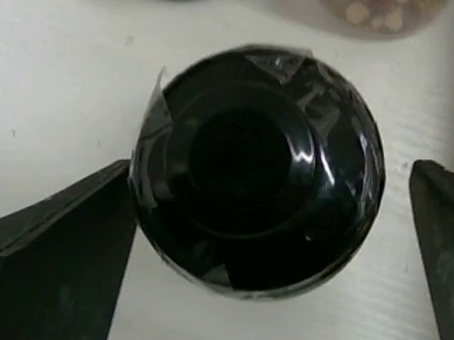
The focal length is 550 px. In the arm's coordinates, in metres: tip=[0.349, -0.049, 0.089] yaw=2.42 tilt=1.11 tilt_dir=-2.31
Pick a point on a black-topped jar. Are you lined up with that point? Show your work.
Black-topped jar: at (259, 167)
Where the gripper would land, going straight down: (273, 173)
Gap right in the image: about -0.003 m
Gap up in the image: about -0.003 m
Image right, in the arm's axes = (cos(yaw), sin(yaw)) = (cos(2.42), sin(2.42)) = (-0.751, 0.661)
Image up, in the arm's axes = (-sin(yaw), cos(yaw)) = (-0.661, -0.751)
Move = gap right * image right + gap up * image up = -0.003 * (-0.751, 0.661) + (-0.003) * (-0.661, -0.751) = (0.004, 0.000) m
Target = tip + move = (0.349, -0.049) + (0.004, 0.000) = (0.353, -0.049) m
Length of the move = sqrt(0.004^2 + 0.000^2) = 0.004 m
Lined up (within 0.02 m)? 0.004 < 0.02, so yes
